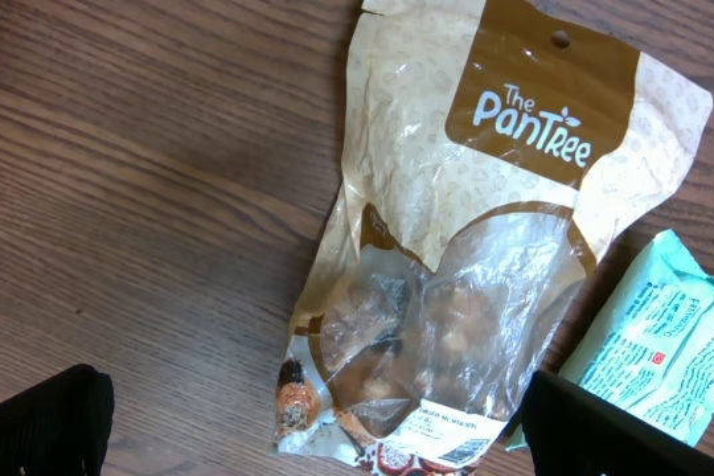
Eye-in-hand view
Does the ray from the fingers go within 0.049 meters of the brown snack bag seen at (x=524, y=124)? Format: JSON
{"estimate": false}

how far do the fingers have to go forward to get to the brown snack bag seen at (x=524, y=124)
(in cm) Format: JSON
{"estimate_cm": 9.0}

